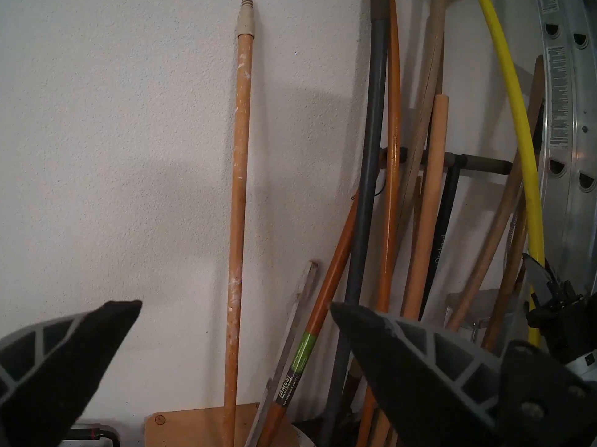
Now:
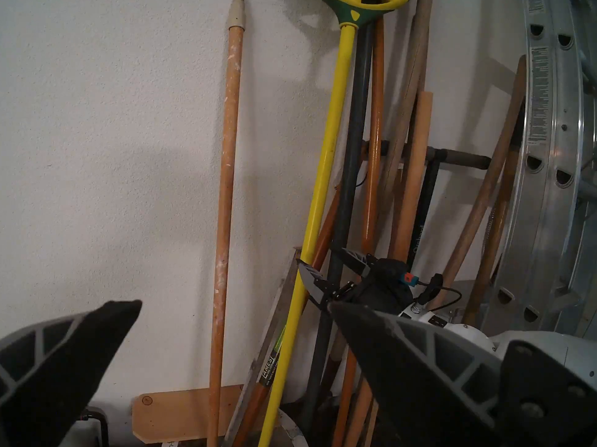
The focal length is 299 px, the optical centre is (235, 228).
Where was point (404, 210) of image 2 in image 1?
[426, 219]
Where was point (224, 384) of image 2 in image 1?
[239, 402]
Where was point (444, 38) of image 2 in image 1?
[459, 40]
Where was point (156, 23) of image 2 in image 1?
[163, 33]
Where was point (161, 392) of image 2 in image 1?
[174, 411]
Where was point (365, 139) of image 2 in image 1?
[383, 146]
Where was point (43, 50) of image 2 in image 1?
[48, 63]
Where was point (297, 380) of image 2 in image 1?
[316, 399]
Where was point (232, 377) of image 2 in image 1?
[247, 395]
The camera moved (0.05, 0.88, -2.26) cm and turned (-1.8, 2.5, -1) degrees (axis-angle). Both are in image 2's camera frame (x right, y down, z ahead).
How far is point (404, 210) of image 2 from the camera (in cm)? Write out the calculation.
Match in image 1: (426, 219)
Lens distortion: too large to triangulate
Depth by eye ≈ 59.9 cm
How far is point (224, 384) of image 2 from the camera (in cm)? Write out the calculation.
Match in image 1: (239, 402)
Lens distortion: too large to triangulate
Depth by eye ≈ 81.8 cm
